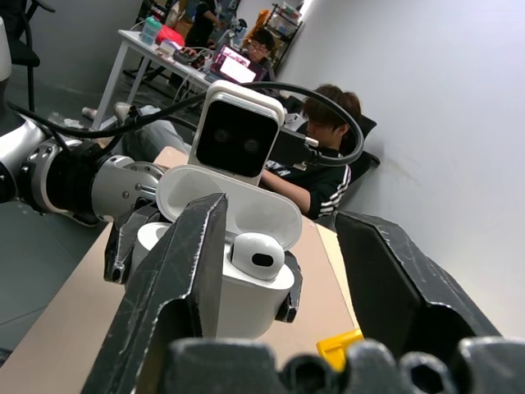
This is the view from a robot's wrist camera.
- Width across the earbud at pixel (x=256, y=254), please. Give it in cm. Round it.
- Best guess: 2 centimetres.
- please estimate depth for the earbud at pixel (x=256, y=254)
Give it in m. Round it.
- Its depth is about 0.12 metres.
